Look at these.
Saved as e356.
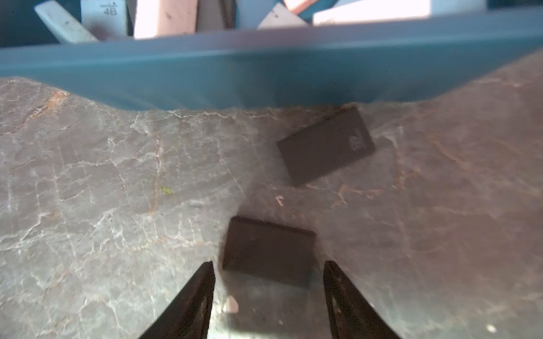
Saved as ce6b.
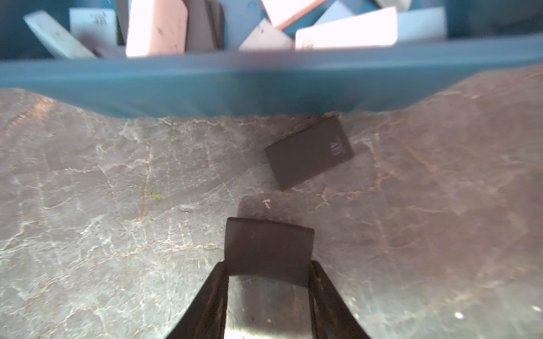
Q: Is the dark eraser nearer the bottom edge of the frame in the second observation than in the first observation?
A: no
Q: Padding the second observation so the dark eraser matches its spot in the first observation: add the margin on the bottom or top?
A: top
